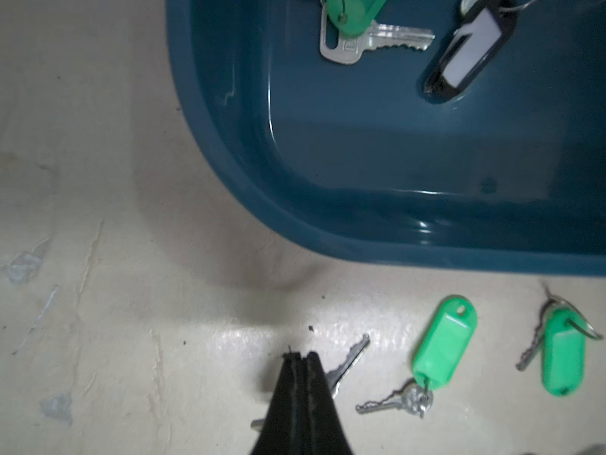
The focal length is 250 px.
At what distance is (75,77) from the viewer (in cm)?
11.2

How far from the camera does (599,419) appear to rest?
148 millimetres

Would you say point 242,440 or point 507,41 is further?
point 242,440

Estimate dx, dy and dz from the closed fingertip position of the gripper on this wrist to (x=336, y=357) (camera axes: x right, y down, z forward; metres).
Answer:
(0.017, 0.015, 0.038)

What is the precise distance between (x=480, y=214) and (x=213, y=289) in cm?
13.7

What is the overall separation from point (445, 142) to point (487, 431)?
15.1 cm

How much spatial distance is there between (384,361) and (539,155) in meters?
0.125

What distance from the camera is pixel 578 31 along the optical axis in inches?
4.66

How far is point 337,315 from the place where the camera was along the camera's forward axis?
0.132 meters

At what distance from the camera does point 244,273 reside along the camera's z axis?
0.416ft

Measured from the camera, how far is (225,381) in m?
0.133

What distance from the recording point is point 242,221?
124 millimetres

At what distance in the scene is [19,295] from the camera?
122 millimetres

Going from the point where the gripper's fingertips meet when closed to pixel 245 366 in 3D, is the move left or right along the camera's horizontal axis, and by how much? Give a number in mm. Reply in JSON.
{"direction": "left", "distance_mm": 30}

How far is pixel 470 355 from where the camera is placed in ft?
0.454

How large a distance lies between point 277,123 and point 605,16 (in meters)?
0.164

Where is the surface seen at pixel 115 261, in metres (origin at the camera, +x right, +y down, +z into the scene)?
(-0.090, 0.015, 0.123)

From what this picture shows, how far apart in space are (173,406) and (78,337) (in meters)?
0.057

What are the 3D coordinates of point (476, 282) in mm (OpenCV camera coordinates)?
(91, 27, 134)

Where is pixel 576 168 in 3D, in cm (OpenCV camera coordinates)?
(13.8, -2.8, 12.7)

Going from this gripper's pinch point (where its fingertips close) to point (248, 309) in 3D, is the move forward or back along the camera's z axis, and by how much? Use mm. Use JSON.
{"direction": "forward", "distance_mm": 32}

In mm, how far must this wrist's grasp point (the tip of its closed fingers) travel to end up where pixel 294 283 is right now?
39

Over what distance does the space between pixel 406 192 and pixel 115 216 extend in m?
0.139
